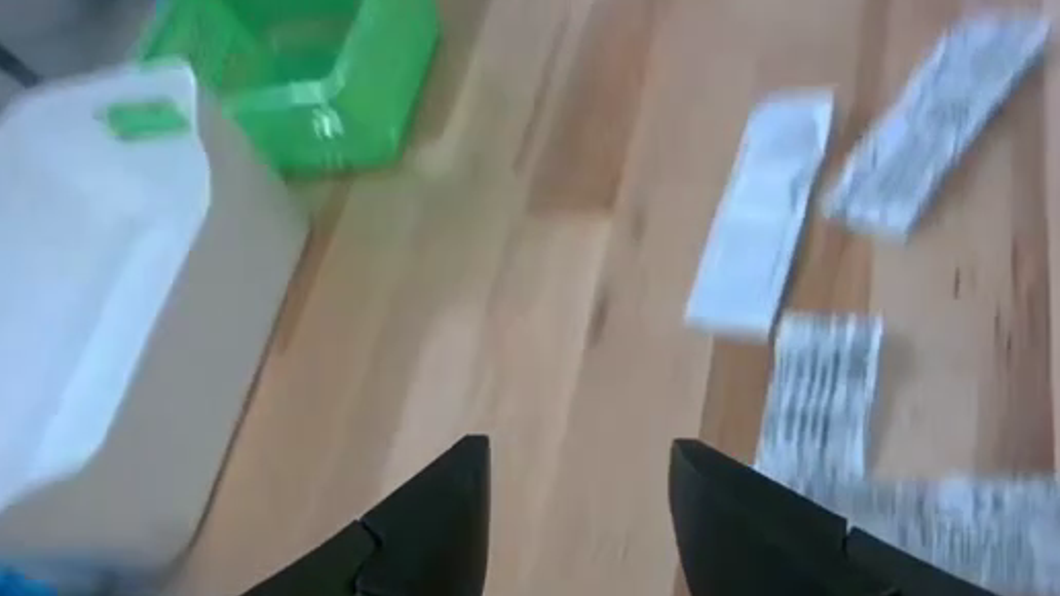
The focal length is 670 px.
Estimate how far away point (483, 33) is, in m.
0.329
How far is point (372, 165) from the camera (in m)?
0.318
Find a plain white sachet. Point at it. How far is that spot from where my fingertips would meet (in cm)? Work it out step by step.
Where the fingertips would meet: pixel (583, 480), depth ≈ 11.0 cm
Plain white sachet: pixel (748, 255), depth ≈ 22.1 cm
Forward = object depth − fingertip depth = 22.1 − 11.0 = 11.1 cm
Right of the fingertips ≈ 6.5 cm
Down from the fingertips ≈ -5.5 cm
Straight-line distance = √(forward² + right² + down²) = √(11.1² + 6.5² + (-5.5)²) = 14.0 cm
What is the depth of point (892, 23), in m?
0.238
